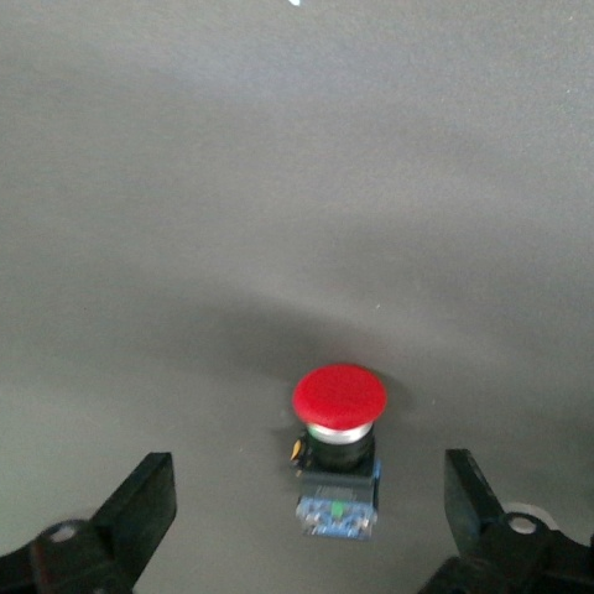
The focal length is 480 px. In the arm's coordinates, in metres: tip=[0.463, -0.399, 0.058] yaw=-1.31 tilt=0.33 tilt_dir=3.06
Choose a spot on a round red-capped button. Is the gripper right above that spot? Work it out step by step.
Round red-capped button: at (342, 396)
Spot straight below the gripper: (323, 433)
Offset right in the image: about 0.006 m
Offset up in the image: about 0.009 m
Image right, in the arm's axes = (cos(yaw), sin(yaw)) = (cos(-1.31), sin(-1.31)) = (0.258, -0.966)
Image up, in the arm's axes = (-sin(yaw), cos(yaw)) = (0.966, 0.258)
Move = offset right * image right + offset up * image up = 0.006 * (0.258, -0.966) + 0.009 * (0.966, 0.258) = (0.010, -0.003) m
Target = tip + move = (0.463, -0.399) + (0.010, -0.003) = (0.473, -0.402) m
Distance to move = sqrt(0.010^2 + (-0.003)^2) = 0.010 m
Lined up (within 0.02 m)? 0.010 < 0.02, so yes
